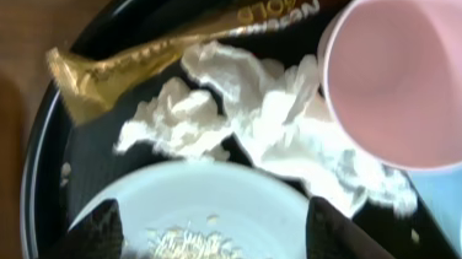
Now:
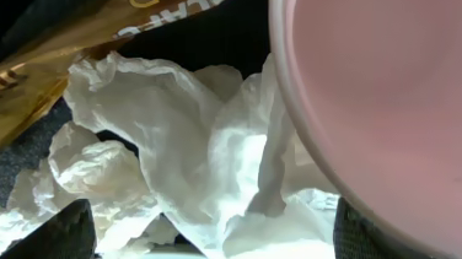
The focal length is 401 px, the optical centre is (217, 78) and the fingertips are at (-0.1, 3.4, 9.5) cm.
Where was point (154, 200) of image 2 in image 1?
[228, 124]
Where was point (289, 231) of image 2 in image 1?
[301, 155]
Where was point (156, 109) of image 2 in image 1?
[236, 76]
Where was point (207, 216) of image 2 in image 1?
[256, 137]
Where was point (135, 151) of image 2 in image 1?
[218, 98]
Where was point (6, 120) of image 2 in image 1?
[142, 70]
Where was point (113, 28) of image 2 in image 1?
[226, 29]
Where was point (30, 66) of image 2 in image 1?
[177, 41]
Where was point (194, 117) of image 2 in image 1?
[255, 84]
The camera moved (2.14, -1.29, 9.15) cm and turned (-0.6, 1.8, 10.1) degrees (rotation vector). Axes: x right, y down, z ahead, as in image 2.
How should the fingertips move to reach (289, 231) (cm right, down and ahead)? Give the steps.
In image 1: (301, 155)
Lens distortion: small
Without the rotation = (301, 155) rotated by (0.6, -1.8, -10.1) degrees = (300, 136)
Parallax in y = 136 − 231 = -95 px
Pixels from centre = 136 − 78 = 58 px
Depth = (focal length × move down − pixels from centre × move ahead) ÷ parallax = (401 × (-1.29) − 58 × 9.15) ÷ (-95) = (-517.29 − 530.7) ÷ (-95) = -1047.99 ÷ (-95) = 11.0 cm
Right of the camera = (x − centre x) × depth ÷ focal length = (289 − 217) × 11.0 ÷ 401 = 2.0 cm
Down from the camera = (y − centre y) × depth ÷ focal length = (231 − 78) × 11.0 ÷ 401 = 4.2 cm
From the fingertips = (right, down, depth) − fingertips = (2.0, 4.2, 11.0) − (-0.1, 3.4, 9.5) = (2.1, 0.8, 1.5) cm
Between the fingers? maybe
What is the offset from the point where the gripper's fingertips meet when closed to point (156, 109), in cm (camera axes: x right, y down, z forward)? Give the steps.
In image 1: (236, 76)
Lens distortion: small
Without the rotation = (236, 76) rotated by (0.6, -1.8, -10.1) degrees = (222, 70)
Parallax in x = 222 − 156 = 66 px
Pixels from centre = 222 − 217 = 5 px
Depth = (focal length × move right − pixels from centre × move ahead) ÷ parallax = (401 × 2.14 − 5 × 9.15) ÷ 66 = (858.14 − 45.75) ÷ 66 = 812.39 ÷ 66 = 12.3 cm
Right of the camera = (x − centre x) × depth ÷ focal length = (156 − 217) × 12.3 ÷ 401 = -1.9 cm
Down from the camera = (y − centre y) × depth ÷ focal length = (109 − 78) × 12.3 ÷ 401 = 1.0 cm
From the fingertips = (right, down, depth) − fingertips = (-1.9, 1.0, 12.3) − (-0.1, 3.4, 9.5) = (-1.8, -2.4, 2.8) cm
Between the fingers? no
